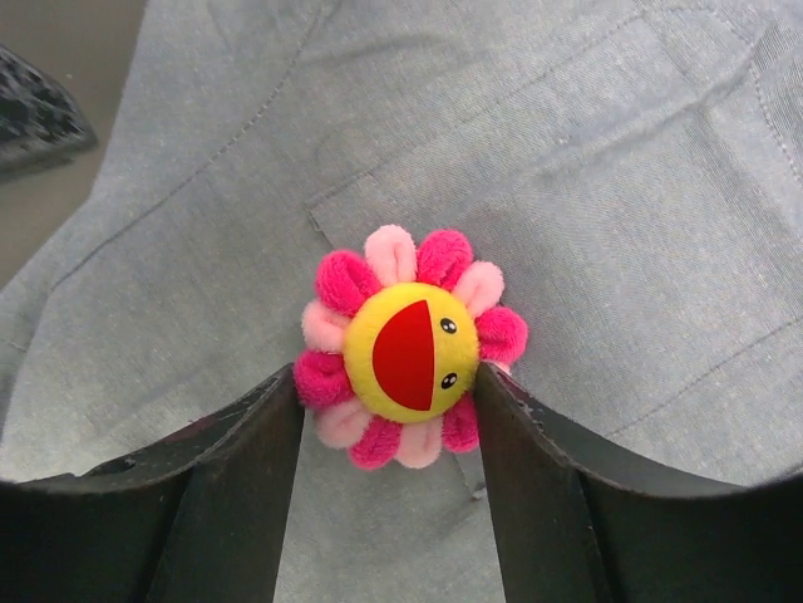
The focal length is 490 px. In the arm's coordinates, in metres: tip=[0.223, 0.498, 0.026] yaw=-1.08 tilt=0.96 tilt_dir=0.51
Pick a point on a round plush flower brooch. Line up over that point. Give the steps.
Round plush flower brooch: pixel (403, 323)
Going straight down, the gripper lands at: (389, 372)
Error right in the image ≈ 0.004 m
Error up in the image ≈ 0.015 m
Image right, in the arm's axes = (cos(yaw), sin(yaw)) = (cos(-1.08), sin(-1.08)) = (0.471, -0.882)
Image up, in the arm's axes = (-sin(yaw), cos(yaw)) = (0.882, 0.471)
Move = error right · image right + error up · image up = 0.004 · (0.471, -0.882) + 0.015 · (0.882, 0.471) = (0.015, 0.004) m
Goal = tip + move = (0.223, 0.498) + (0.015, 0.004) = (0.238, 0.502) m
Length of the move = √(0.015² + 0.004²) = 0.016 m
Lined up before moving (within 0.02 m)? 0.016 < 0.02, so yes
